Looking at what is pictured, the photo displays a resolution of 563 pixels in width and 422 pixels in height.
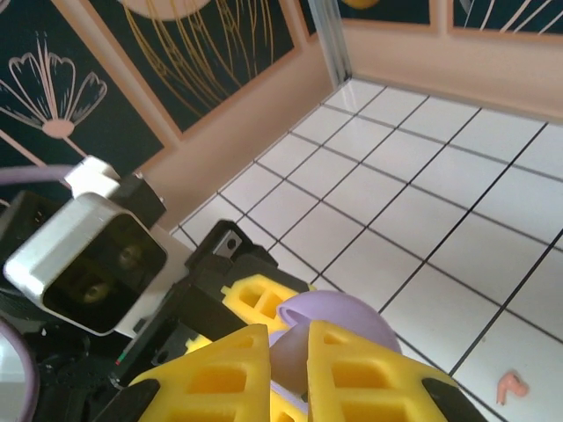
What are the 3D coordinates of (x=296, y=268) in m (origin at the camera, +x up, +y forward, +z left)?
(-0.080, 0.517, -0.023)

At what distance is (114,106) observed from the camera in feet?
1.918

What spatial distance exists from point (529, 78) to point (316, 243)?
41.5cm

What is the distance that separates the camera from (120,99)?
23.08 inches

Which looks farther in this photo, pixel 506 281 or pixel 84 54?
pixel 84 54

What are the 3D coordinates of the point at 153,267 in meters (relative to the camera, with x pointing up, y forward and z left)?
(-0.021, 0.138, 0.051)

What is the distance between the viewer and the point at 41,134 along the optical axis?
0.538 meters

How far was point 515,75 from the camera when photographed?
1.783ft

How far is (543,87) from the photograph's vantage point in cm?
52.4

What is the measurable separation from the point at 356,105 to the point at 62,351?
0.652m

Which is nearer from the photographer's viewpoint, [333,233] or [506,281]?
[506,281]

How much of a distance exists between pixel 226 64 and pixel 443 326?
0.581 metres

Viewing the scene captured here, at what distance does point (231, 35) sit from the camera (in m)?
0.654

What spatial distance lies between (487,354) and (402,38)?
0.566 metres

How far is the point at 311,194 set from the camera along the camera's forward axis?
602 mm

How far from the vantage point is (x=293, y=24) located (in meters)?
0.720

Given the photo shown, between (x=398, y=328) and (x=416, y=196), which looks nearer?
(x=398, y=328)
